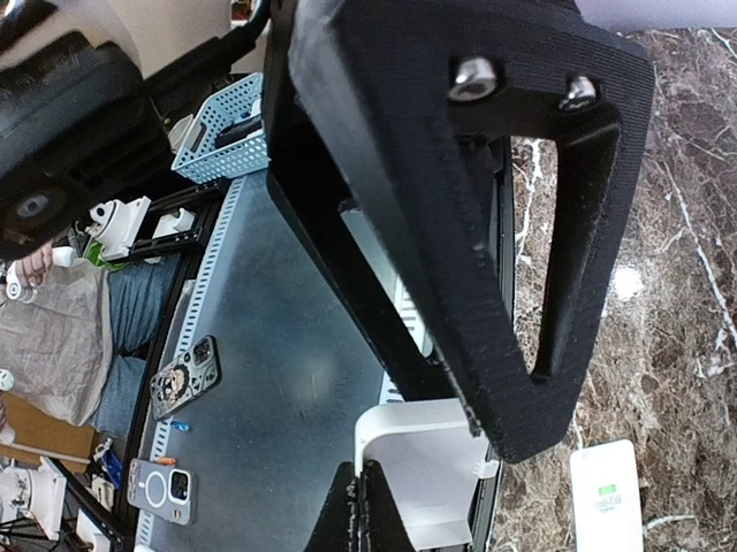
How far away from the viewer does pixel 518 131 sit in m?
0.063

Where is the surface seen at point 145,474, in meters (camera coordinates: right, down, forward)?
(-0.322, 0.299, 0.488)

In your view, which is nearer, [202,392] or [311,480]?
[311,480]

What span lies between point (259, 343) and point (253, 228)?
19.8 cm

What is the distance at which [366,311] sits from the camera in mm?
95

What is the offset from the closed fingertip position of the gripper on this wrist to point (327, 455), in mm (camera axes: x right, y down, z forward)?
(-32, 135, 290)

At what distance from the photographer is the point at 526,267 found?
0.366 m

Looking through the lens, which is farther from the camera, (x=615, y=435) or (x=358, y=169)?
(x=615, y=435)

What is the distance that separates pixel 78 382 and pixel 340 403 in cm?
72.5

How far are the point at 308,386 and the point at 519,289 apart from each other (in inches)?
9.88

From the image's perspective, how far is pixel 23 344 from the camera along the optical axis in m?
0.652

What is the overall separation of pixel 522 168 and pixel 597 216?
1.305ft

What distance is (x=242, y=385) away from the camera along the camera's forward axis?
48.1cm

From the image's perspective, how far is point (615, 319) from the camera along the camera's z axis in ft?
0.988

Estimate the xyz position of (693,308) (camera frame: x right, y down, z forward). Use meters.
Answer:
(0.300, 0.028, 0.263)

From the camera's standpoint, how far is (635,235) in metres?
0.319

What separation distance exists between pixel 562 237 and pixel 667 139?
43.0 centimetres

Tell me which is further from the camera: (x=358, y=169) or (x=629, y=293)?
(x=629, y=293)

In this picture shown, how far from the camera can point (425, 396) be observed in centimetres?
9.6

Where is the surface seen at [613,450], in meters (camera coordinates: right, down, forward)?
(0.201, 0.136, 0.245)

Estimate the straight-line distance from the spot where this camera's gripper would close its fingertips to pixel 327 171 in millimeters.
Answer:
79

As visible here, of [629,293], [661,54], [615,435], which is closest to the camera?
[615,435]

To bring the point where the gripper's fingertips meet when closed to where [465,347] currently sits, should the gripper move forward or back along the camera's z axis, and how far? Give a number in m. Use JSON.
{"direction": "back", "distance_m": 0.035}

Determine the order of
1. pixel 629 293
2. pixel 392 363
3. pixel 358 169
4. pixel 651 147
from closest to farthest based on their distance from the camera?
pixel 358 169 < pixel 392 363 < pixel 629 293 < pixel 651 147

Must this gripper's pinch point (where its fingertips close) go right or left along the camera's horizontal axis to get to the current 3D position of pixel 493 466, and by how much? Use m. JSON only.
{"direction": "right", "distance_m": 0.040}

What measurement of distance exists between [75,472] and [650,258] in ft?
9.080

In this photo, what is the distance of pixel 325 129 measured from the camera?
0.176 feet
